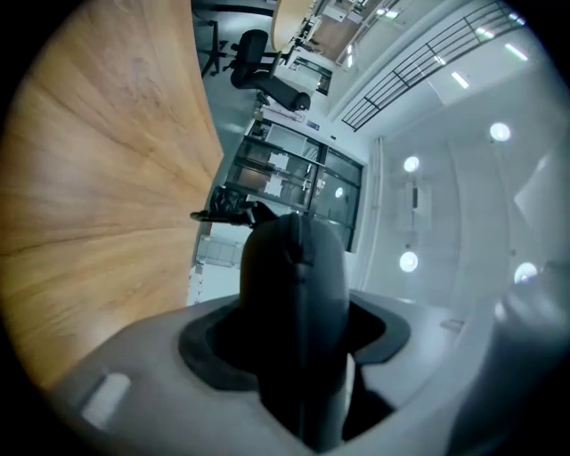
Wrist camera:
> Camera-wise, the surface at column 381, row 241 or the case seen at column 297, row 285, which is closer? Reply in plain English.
For the surface at column 381, row 241 versus the case seen at column 297, row 285, closer to the camera is the case seen at column 297, row 285.
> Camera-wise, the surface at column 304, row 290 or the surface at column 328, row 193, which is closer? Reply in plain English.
For the surface at column 304, row 290 versus the surface at column 328, row 193, closer to the camera is the surface at column 304, row 290.
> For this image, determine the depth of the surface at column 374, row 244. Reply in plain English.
From the viewpoint of this photo, the surface at column 374, row 244 is 3.46 m away.
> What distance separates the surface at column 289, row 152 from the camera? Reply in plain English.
The surface at column 289, row 152 sits 3.42 m from the camera.
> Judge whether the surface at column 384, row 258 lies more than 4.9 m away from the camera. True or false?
false
